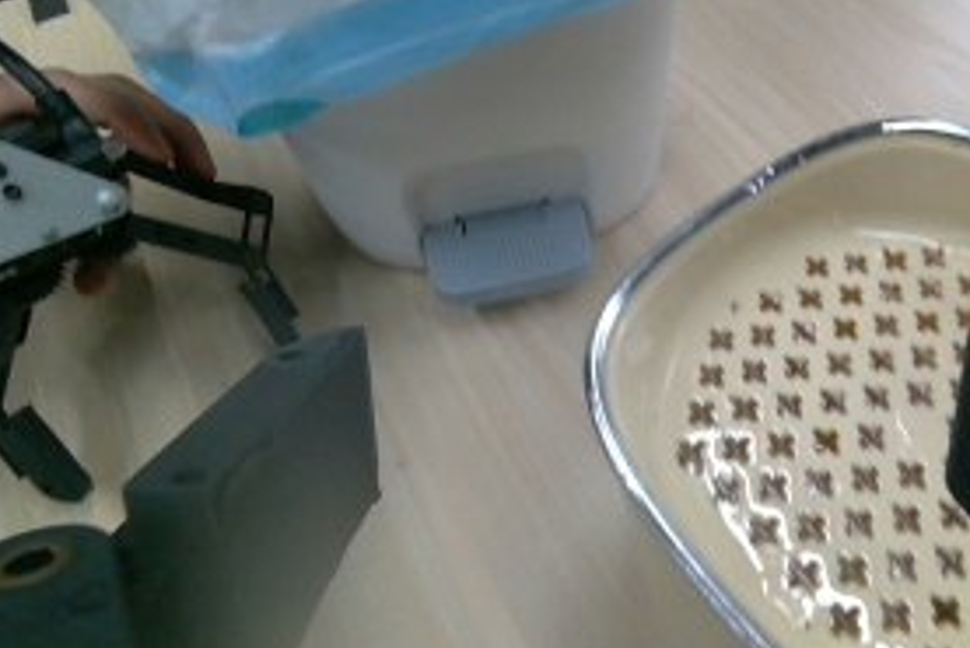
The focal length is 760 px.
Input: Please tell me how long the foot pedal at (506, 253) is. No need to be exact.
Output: Measured along its longest side, the foot pedal at (506, 253) is about 0.07 meters.
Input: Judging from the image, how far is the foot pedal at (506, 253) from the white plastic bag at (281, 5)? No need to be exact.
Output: Measured in 3D, the distance from the foot pedal at (506, 253) to the white plastic bag at (281, 5) is 0.15 meters.
